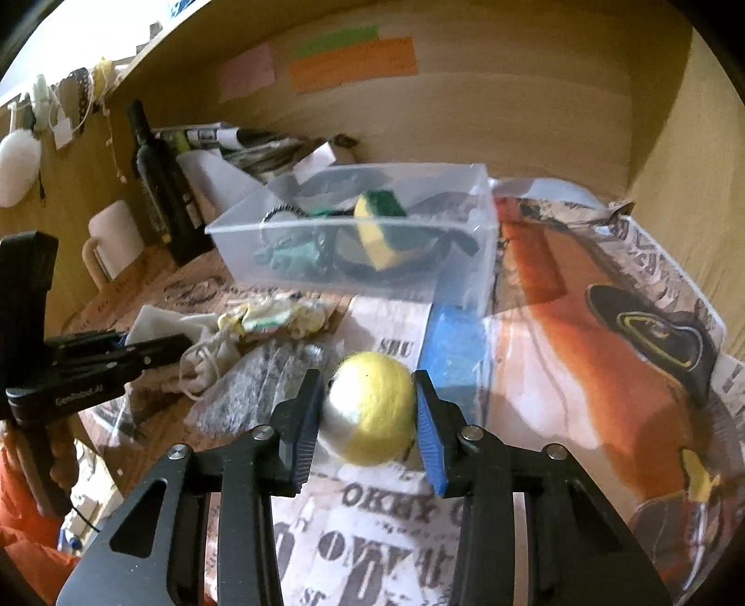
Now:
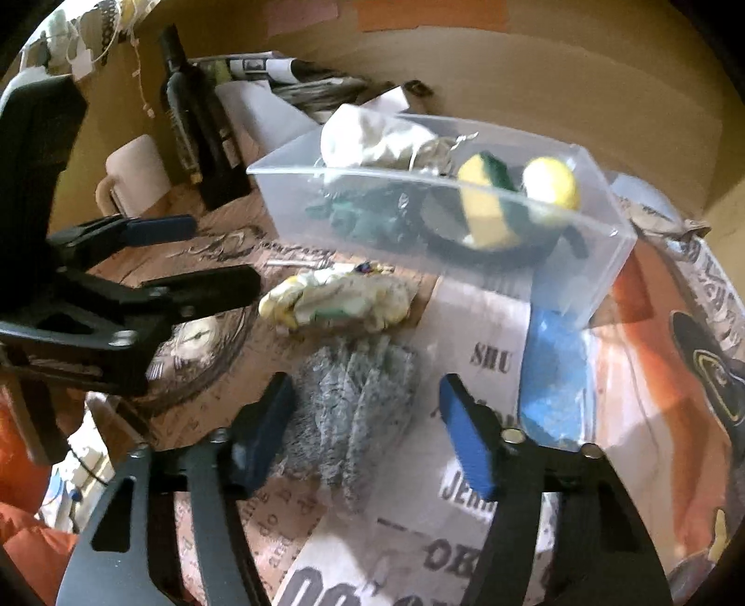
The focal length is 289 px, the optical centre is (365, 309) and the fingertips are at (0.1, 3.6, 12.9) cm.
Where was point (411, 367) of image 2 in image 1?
[321, 359]
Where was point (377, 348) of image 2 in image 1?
[297, 348]
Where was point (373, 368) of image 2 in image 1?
[291, 356]
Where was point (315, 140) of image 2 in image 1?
[257, 200]
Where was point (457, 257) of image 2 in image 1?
[368, 277]
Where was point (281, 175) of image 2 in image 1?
[231, 233]
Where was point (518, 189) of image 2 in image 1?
[408, 213]
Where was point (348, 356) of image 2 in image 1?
[275, 350]
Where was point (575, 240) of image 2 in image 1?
[465, 244]
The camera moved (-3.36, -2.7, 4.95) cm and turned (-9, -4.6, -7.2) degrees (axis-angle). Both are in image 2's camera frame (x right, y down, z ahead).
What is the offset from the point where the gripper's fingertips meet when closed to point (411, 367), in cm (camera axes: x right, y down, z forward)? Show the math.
Match in image 1: (321, 359)
Lens distortion: small
Corrected for the turn = (321, 359) rotated by (9, 4.6, 7.2) degrees = (342, 309)
Shift in x = 342 - 411 = -69 px
Pixels from centre = 342 - 365 = -23 px
Depth = (focal length * move right - pixels from centre * move ahead) / shift = (289 * (-3.36) - (-23) * 4.95) / (-69) = (-971.04 - (-113.85)) / (-69) = -857.19 / (-69) = 12.4 cm
Right of the camera = (x - centre x) * depth / focal length = (411 - 365) * 12.4 / 289 = 2.0 cm
Down from the camera = (y - centre y) * depth / focal length = (367 - 309) * 12.4 / 289 = 2.5 cm
From the fingertips = (right, down, depth) - fingertips = (2.0, 2.5, 12.4) - (0.1, 3.6, 12.9) = (1.9, -1.1, -0.5) cm
Between the fingers? maybe
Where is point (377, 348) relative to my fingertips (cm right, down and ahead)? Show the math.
Match in image 1: (297, 348)
Lens distortion: small
Corrected for the turn = (297, 348) rotated by (9, 4.6, 7.2) degrees = (320, 295)
Shift in x = 320 - 377 = -57 px
Pixels from centre = 320 - 365 = -45 px
Depth = (focal length * move right - pixels from centre * move ahead) / shift = (289 * (-3.36) - (-45) * 4.95) / (-57) = (-971.04 - (-222.75)) / (-57) = -748.29 / (-57) = 13.1 cm
Right of the camera = (x - centre x) * depth / focal length = (377 - 365) * 13.1 / 289 = 0.5 cm
Down from the camera = (y - centre y) * depth / focal length = (348 - 309) * 13.1 / 289 = 1.8 cm
From the fingertips = (right, down, depth) - fingertips = (0.5, 1.8, 13.1) - (0.1, 3.6, 12.9) = (0.4, -1.8, 0.2) cm
Between the fingers? maybe
